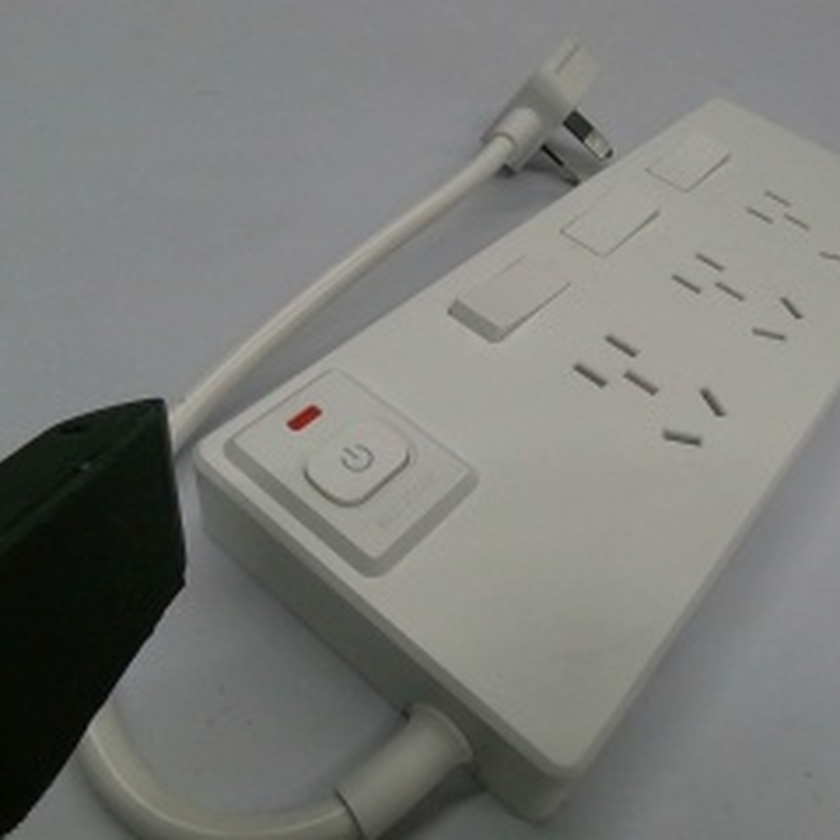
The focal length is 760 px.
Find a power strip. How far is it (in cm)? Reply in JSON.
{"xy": [488, 491], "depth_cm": 14.0}
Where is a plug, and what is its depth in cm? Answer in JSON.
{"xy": [537, 113], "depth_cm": 23.0}
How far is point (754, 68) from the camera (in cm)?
33.2
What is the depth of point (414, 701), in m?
0.128
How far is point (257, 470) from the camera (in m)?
0.134
